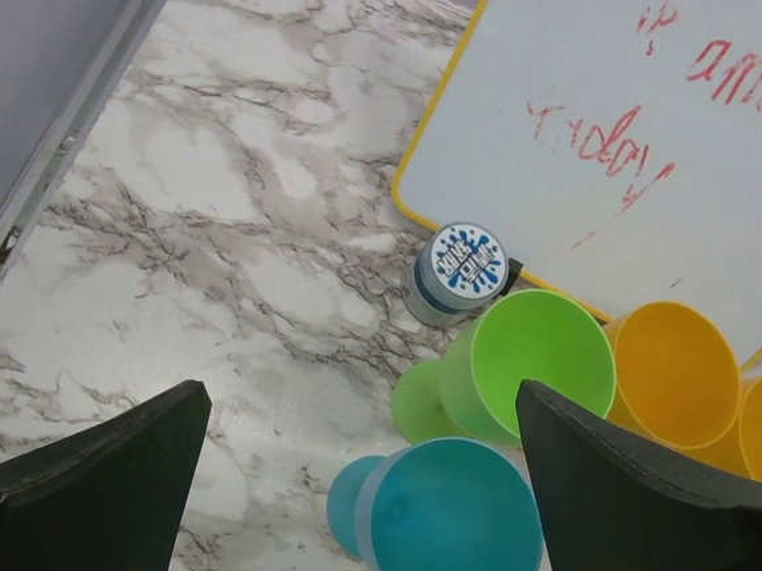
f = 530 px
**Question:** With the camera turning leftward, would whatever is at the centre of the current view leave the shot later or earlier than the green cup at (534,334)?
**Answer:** later

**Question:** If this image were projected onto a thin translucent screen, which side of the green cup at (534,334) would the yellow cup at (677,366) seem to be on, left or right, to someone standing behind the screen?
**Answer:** left

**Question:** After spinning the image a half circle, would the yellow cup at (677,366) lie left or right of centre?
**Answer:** left

